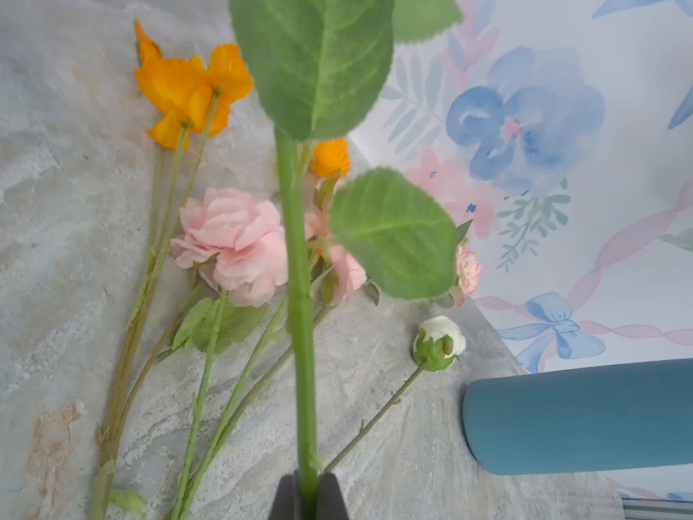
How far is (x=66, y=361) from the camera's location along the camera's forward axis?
0.167 metres

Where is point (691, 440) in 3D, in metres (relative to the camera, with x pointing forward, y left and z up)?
(0.311, -0.269, -0.135)

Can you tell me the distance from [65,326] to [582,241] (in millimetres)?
547

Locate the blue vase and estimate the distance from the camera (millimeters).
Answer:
(609, 414), 337 millimeters

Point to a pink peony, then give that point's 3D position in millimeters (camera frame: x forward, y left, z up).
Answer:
(233, 244), at (207, 68, 8)

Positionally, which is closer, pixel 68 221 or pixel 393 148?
pixel 68 221

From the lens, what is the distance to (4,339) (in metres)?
0.152

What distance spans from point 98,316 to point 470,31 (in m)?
0.407

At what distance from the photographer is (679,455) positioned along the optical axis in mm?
321

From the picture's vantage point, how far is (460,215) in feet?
1.679

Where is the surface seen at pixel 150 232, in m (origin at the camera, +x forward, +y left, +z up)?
(0.224, 0.129, 0.017)

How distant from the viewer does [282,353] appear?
0.269 metres

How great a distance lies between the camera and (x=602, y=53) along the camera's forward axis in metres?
0.378

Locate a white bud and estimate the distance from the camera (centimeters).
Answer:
(440,342), 37.4 centimeters

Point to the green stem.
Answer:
(296, 290)

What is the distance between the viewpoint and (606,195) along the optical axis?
1.489 feet

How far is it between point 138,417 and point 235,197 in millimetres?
130

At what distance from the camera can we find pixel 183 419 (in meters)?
0.200

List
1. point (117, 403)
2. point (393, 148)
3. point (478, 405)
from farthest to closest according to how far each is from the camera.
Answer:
point (393, 148) → point (478, 405) → point (117, 403)

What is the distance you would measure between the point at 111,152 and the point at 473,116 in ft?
1.216

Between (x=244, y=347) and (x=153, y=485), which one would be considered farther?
(x=244, y=347)
